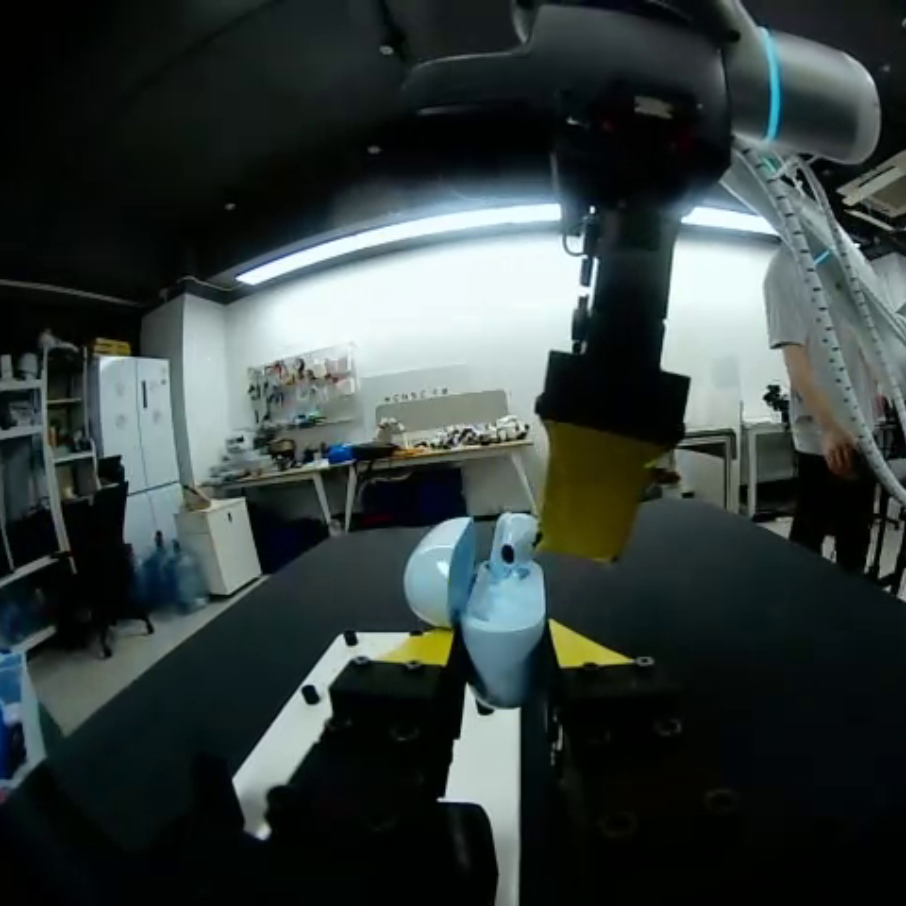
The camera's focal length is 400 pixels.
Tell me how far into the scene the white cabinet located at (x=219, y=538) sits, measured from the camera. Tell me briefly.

It's about 82 inches away.

